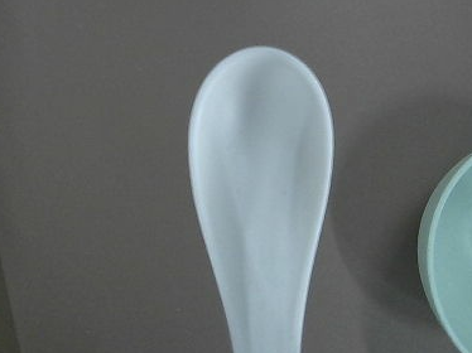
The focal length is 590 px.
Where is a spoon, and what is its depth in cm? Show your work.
Pixel: (249, 209)
Endpoints: (200, 222), (322, 222)
Apparent size = 322 - 200 = 122 px
True size ≈ 4.4 cm
Depth = focal length × true size / apparent size = 590 × 4.4 / 122 = 21.3 cm
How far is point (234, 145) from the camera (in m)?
0.221
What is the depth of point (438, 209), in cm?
29.4
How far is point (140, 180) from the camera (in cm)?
33.9
